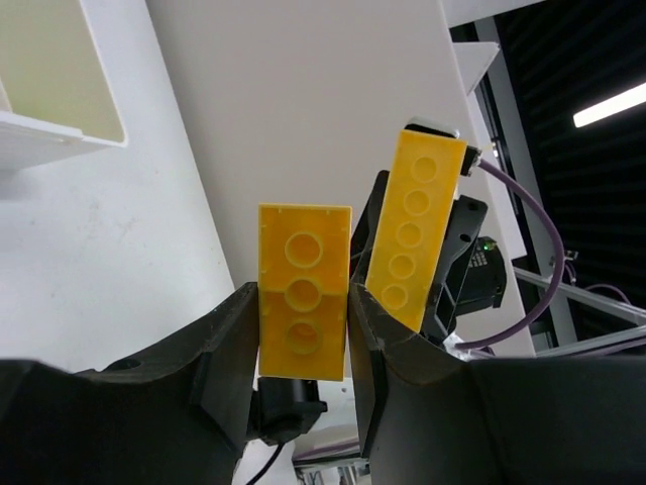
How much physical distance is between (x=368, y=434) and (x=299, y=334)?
0.051 m

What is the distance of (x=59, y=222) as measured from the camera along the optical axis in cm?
35.6

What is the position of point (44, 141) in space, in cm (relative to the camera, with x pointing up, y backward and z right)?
(7.1, -26.0, -18.7)

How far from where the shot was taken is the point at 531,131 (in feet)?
13.304

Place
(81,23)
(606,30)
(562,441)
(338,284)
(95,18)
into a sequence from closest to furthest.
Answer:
1. (562,441)
2. (338,284)
3. (81,23)
4. (95,18)
5. (606,30)

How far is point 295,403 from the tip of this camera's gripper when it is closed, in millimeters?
370

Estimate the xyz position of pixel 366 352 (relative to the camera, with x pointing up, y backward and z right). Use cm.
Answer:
(-2.3, -8.9, 0.9)

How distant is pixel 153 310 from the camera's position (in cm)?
47.1

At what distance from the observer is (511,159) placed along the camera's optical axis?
4.102 metres

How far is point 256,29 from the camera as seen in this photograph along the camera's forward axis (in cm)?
76.9

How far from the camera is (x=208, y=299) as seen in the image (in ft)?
2.099

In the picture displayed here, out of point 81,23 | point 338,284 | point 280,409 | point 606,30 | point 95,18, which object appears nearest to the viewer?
point 338,284

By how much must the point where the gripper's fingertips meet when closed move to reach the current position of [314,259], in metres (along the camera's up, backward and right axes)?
(0.013, 0.019, 0.002)

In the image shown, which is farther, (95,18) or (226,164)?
(226,164)

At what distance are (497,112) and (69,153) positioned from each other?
4.453m

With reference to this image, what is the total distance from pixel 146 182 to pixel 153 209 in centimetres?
4.0

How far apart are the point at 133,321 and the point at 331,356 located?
0.360m

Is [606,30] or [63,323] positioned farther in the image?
[606,30]

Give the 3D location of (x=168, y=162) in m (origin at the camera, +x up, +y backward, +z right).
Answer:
(0.138, -0.629, -0.252)

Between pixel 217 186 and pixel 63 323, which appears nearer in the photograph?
pixel 63 323

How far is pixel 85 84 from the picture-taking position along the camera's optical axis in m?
0.328

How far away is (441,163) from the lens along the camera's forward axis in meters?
0.186

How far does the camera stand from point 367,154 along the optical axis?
776 millimetres

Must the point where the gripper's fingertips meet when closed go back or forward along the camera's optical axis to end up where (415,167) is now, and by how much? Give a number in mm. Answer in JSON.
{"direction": "forward", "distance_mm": 39}

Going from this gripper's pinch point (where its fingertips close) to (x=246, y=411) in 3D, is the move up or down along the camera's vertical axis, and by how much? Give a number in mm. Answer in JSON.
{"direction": "down", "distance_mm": 32}

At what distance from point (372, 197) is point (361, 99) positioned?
556 millimetres
